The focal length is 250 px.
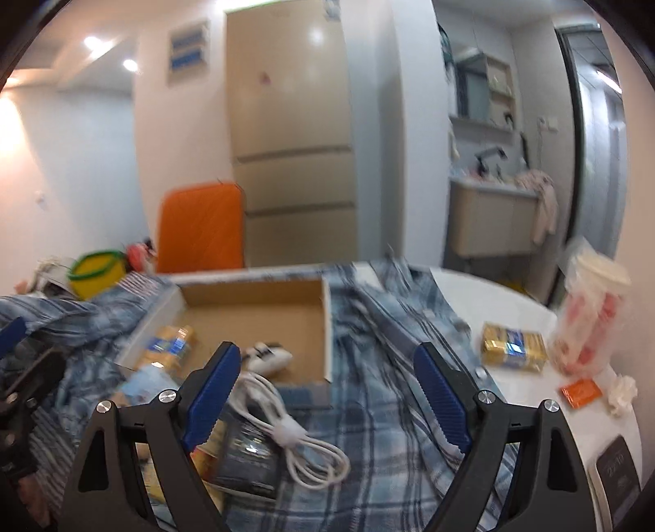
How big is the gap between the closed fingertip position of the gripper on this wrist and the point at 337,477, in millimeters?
106

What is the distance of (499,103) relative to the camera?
1.172 meters

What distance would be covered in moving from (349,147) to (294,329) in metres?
0.876

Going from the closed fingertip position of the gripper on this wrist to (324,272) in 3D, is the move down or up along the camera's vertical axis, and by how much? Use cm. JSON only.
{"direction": "up", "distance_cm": 4.3}

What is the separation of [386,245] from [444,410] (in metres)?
1.526

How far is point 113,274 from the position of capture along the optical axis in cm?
37.5

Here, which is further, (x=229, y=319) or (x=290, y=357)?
(x=229, y=319)

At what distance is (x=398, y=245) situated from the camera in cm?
131.1

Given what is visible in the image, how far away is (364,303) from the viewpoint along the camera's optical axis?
312 millimetres

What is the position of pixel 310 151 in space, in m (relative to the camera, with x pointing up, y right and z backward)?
(0.513, -0.071, -0.942)

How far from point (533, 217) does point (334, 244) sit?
1281 millimetres

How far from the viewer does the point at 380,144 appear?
4.558 ft

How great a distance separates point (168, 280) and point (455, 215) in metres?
1.351

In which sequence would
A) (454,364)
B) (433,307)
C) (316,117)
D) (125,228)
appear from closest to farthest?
(454,364) < (433,307) < (316,117) < (125,228)

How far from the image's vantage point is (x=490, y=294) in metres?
0.361

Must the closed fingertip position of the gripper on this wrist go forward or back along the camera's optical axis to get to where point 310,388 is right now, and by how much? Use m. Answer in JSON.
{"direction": "forward", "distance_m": 0.066}

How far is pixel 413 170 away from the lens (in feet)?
3.470

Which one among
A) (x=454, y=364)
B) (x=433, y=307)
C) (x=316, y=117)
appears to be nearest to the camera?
(x=454, y=364)

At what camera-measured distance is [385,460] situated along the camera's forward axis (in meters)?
0.154

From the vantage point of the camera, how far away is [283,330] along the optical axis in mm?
316

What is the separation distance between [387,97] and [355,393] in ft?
4.669

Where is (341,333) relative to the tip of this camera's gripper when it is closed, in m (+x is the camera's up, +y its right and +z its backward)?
(-0.032, 0.016, -0.168)

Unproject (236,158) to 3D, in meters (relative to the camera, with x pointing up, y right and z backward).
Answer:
(0.495, -0.383, -0.933)

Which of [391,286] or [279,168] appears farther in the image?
[279,168]

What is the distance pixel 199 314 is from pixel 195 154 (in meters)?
1.453

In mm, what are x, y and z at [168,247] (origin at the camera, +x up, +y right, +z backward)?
(80, -442, -599)

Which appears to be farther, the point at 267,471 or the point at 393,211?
the point at 393,211
